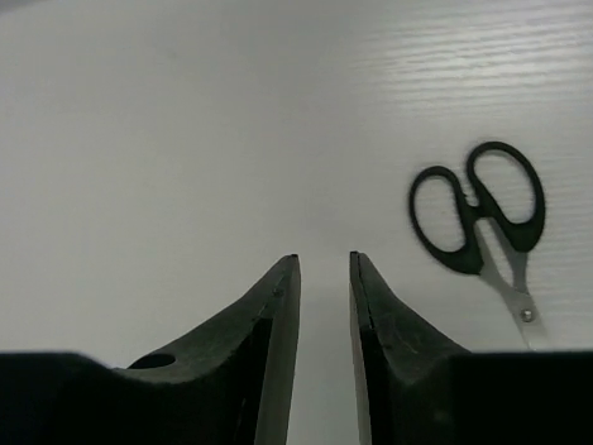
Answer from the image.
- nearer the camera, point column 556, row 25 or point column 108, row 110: Point column 556, row 25
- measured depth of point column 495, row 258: 21.6 cm
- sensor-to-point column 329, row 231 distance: 23.7 cm
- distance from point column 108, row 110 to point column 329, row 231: 13.2 cm
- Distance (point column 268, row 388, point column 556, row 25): 20.3 cm
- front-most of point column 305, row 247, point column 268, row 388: Point column 268, row 388
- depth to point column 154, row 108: 25.8 cm
